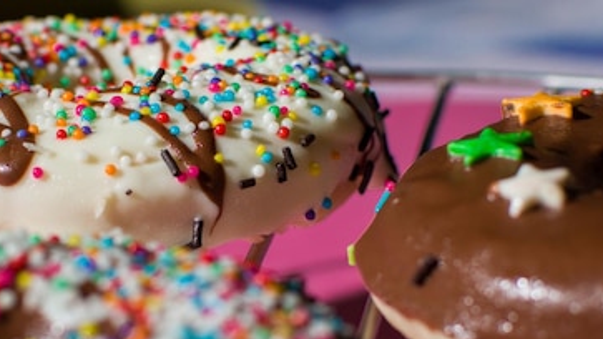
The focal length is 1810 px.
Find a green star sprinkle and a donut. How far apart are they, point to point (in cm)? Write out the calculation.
Green star sprinkle: at (490, 145), depth: about 24.8 cm
Donut: at (113, 132), depth: about 25.1 cm
Offset in the image plane: about 5.2 cm
Depth offset = 25.1 - 24.8 = 0.3 cm
Straight-line distance = sqrt(offset in the image plane^2 + depth offset^2) = sqrt(5.2^2 + 0.3^2) = 5.2 cm
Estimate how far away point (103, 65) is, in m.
0.301
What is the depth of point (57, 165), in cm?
24.8
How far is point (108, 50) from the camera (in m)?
0.302
